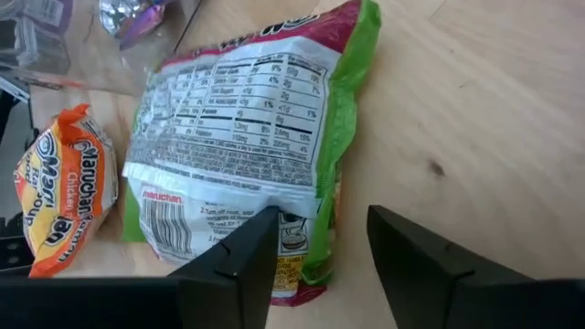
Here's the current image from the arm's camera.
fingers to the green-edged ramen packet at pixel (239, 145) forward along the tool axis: 0.009 meters
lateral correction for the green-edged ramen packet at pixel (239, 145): Left
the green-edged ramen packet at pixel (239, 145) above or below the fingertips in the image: Above
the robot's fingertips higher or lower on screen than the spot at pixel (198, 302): Higher
